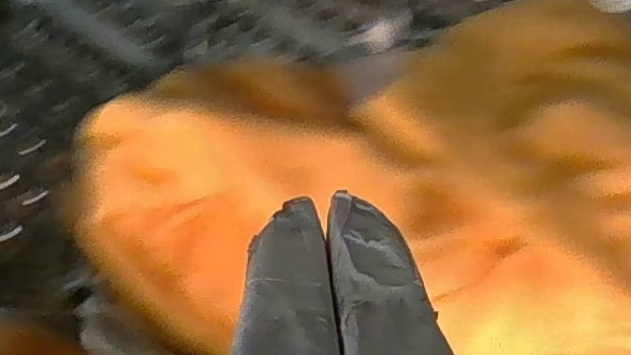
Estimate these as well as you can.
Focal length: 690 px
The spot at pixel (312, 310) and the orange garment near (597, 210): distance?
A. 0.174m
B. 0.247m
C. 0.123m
C
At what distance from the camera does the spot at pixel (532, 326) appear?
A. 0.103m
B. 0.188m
B
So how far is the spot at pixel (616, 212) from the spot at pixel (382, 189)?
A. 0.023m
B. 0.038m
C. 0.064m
C
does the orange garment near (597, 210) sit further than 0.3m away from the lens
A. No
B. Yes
A
